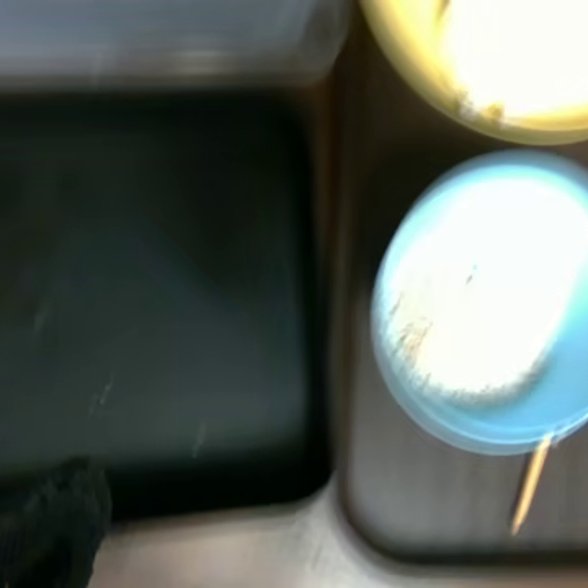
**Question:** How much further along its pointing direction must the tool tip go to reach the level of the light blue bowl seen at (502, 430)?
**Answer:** 12 centimetres

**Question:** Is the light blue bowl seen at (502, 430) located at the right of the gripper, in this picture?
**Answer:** yes

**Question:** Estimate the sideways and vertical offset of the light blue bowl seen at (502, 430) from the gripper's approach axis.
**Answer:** right by 7 centimetres, down by 9 centimetres

